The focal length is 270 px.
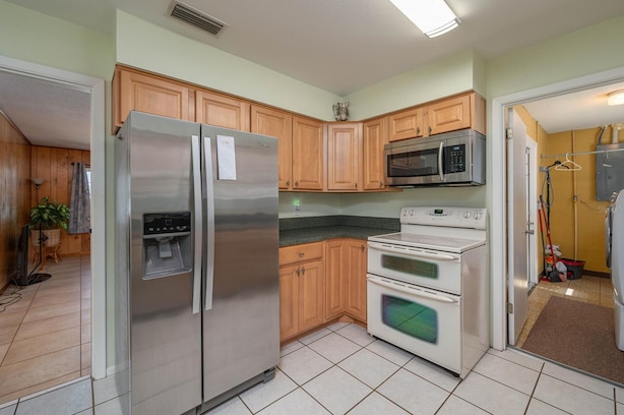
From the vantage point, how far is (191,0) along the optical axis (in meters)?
1.66

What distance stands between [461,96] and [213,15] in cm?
198

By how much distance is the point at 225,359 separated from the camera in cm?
170

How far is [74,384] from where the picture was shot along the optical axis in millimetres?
1913

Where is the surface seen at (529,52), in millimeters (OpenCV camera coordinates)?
(1736, -1237, 2198)

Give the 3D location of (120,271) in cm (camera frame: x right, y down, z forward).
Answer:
(-124, 41, 175)

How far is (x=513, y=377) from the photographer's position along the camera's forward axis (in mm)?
1973

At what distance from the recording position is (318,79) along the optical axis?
2.81 m

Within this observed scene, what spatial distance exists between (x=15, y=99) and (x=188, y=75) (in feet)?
9.63

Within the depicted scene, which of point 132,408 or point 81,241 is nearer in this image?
point 132,408

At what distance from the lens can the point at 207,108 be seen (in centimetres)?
213

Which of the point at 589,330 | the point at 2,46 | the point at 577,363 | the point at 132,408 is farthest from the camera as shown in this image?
the point at 589,330

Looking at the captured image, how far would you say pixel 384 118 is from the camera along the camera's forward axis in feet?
9.22

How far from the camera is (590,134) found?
4231 mm

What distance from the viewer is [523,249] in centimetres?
274

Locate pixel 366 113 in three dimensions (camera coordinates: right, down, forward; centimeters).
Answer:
(59, -102, 297)

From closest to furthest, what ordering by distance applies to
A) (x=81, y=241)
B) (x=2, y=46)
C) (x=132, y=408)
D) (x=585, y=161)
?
(x=132, y=408) → (x=2, y=46) → (x=585, y=161) → (x=81, y=241)

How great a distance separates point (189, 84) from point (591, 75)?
2880 millimetres

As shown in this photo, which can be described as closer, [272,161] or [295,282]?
[272,161]

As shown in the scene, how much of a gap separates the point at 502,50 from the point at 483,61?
0.15 meters

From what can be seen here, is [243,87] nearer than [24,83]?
Yes

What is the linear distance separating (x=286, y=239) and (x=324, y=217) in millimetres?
1094

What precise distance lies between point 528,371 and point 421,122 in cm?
215
